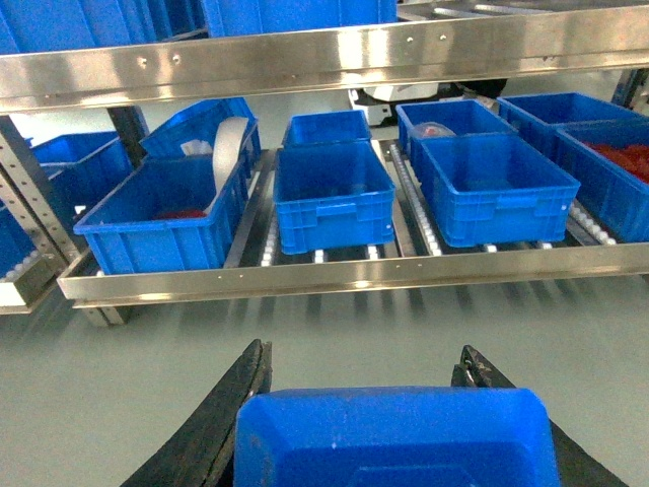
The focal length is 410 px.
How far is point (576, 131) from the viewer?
1393 millimetres

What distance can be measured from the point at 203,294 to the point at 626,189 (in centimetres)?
116.2

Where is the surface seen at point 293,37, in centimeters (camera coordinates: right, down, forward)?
(-6.7, -37.3, 69.8)

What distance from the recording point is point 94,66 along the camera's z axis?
73.1 centimetres

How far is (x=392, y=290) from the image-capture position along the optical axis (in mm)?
1503

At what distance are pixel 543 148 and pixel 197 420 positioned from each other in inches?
65.70

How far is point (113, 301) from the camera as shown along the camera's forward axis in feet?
3.78

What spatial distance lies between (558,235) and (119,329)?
145.5 centimetres

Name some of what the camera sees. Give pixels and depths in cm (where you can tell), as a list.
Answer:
- shelf rail (345,275): 109.2 cm
- grey floor (335,325)

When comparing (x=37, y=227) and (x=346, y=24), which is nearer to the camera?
(x=346, y=24)

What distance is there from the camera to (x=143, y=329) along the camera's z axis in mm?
1450

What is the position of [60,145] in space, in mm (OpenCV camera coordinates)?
(-1220, -488, 1827)

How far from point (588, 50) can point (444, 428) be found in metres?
0.89

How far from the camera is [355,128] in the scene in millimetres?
1824

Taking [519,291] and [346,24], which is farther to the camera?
[519,291]

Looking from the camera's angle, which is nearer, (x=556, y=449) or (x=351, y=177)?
(x=556, y=449)

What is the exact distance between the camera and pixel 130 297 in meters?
1.14

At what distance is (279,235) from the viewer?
4.295 ft
